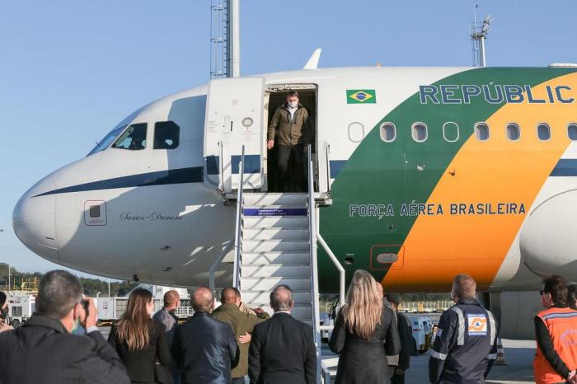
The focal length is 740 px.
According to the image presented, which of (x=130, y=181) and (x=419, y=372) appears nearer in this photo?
(x=130, y=181)

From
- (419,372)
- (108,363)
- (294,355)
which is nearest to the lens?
(108,363)

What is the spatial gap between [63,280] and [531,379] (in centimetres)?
1288

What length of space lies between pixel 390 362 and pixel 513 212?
4.82 m

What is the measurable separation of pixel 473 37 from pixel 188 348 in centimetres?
4822

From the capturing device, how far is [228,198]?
40.7ft

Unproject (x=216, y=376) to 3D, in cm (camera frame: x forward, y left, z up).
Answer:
(726, 71, -181)

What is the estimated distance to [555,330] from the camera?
6.94 metres

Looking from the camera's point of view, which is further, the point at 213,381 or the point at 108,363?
the point at 213,381

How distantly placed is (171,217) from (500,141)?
5.85 meters

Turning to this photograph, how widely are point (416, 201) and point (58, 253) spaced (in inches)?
251

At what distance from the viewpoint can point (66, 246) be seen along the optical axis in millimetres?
13078

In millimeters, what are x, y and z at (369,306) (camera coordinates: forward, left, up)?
(6840, -749, -1053)

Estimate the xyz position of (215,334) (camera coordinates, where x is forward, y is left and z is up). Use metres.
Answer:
(7.27, 0.72, -1.40)

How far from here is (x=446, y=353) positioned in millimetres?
7176

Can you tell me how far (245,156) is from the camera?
12688 mm

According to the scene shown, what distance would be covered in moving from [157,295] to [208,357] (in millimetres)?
46288

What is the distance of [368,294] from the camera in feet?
22.4

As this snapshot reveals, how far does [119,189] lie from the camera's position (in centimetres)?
1304

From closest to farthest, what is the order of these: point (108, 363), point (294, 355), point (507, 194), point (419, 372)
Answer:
point (108, 363)
point (294, 355)
point (507, 194)
point (419, 372)

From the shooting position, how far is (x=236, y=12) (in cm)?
4091

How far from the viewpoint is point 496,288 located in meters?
13.8

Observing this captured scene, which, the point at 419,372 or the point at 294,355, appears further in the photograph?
the point at 419,372
